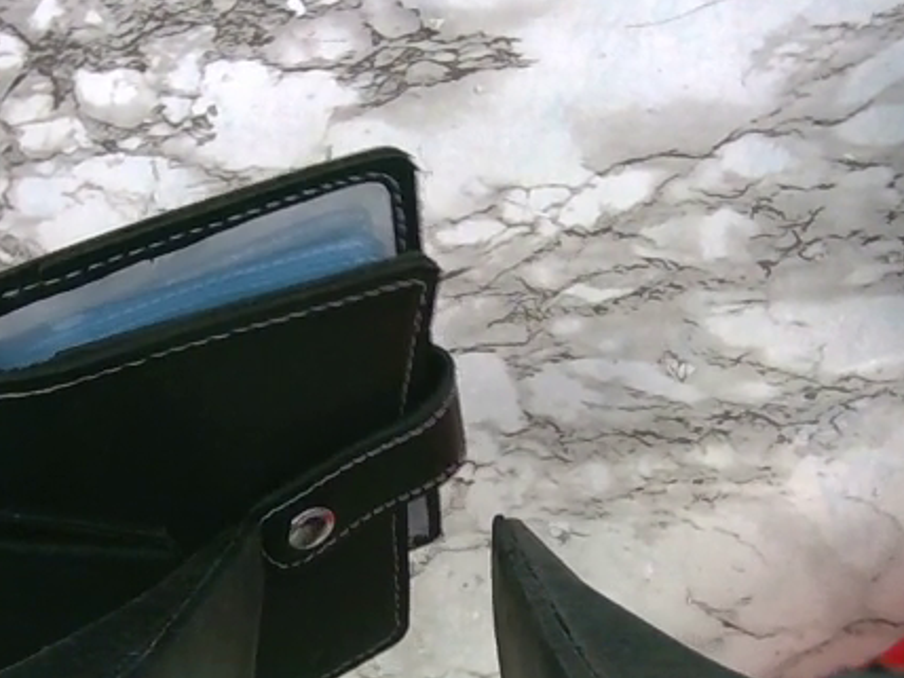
How far off is the holder at x=210, y=372 from the hand's fingertips? Reply in plain English.
Answer:
Distance from the claw tips to the holder at x=210, y=372 is estimated at 4.8 centimeters.
